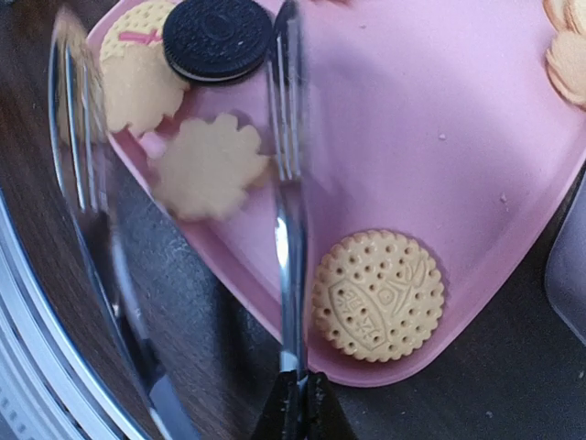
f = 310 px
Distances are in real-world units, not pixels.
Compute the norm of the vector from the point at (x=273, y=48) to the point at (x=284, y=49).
5 mm
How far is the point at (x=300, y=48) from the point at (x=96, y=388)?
192 mm
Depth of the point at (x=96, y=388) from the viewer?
121 mm
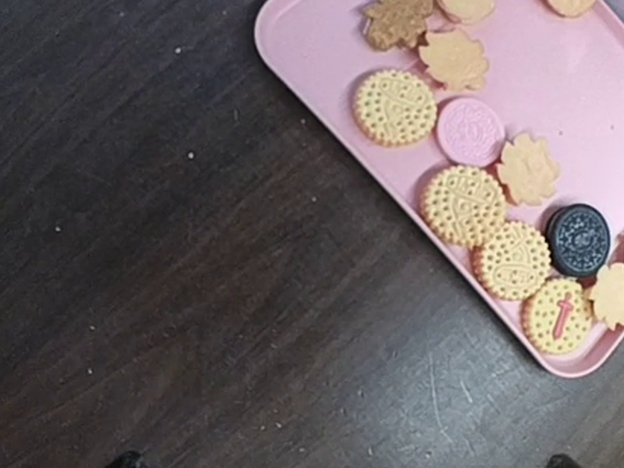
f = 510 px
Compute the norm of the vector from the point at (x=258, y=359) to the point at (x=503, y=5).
276 mm
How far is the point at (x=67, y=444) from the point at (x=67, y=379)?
42 mm
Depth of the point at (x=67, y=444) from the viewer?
271 mm
